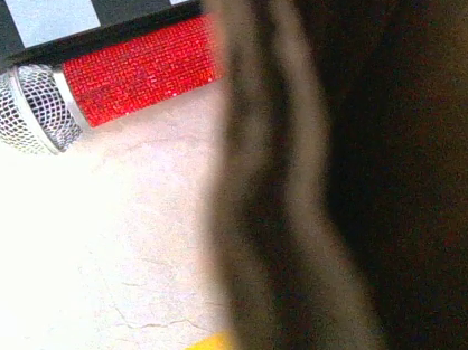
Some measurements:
What would a ruler say the red glittery cylinder @ (130, 76) is, lengthwise? ~0.079 m
Tell me how wide the red glittery cylinder @ (130, 76) is. ~0.036 m
What's the distance between the red glittery cylinder @ (130, 76) and the red glitter microphone @ (40, 105)? ~0.047 m
